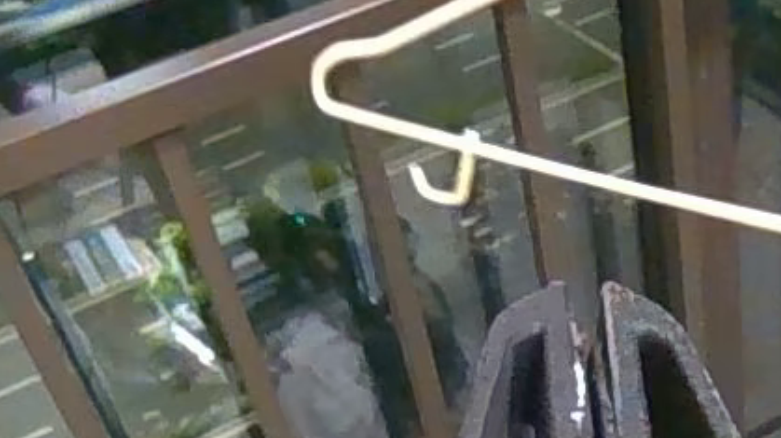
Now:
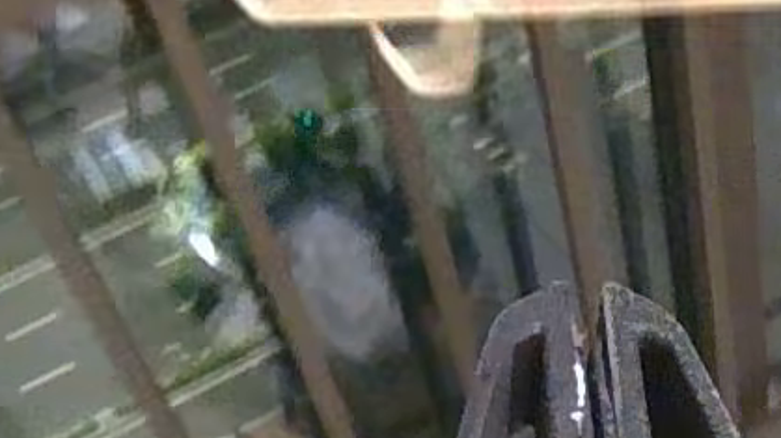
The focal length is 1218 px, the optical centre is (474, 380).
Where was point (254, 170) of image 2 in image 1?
[240, 268]
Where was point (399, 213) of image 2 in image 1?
[386, 324]
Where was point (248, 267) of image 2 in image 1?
[228, 362]
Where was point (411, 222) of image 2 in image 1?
[393, 326]
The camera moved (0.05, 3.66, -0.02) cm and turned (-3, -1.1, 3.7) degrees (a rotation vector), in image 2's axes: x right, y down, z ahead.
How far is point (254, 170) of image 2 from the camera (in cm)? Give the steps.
In image 1: (240, 268)
Lens distortion: small
With the camera's turn undone = (240, 268) rotated by (3, 1.1, -3.7) degrees = (254, 219)
Parallax in y = 219 - 170 = 49 px
Pixels from centre = 219 - 380 = -161 px
Depth = (focal length × move down - pixels from centre × move ahead) / parallax = (1218 × 3.66 - (-161) × (-0.02)) / 49 = (4457.88 - 3.22) / 49 = 4454.66 / 49 = 90.9 cm
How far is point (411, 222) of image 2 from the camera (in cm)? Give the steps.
In image 1: (393, 326)
Lens distortion: small
With the camera's turn undone = (393, 326) rotated by (3, 1.1, -3.7) degrees = (411, 267)
Parallax in y = 267 - 222 = 45 px
Pixels from centre = 267 - 380 = -113 px
Depth = (focal length × move down - pixels from centre × move ahead) / parallax = (1218 × 3.66 - (-113) × (-0.02)) / 45 = (4457.88 - 2.26) / 45 = 4455.62 / 45 = 99.0 cm
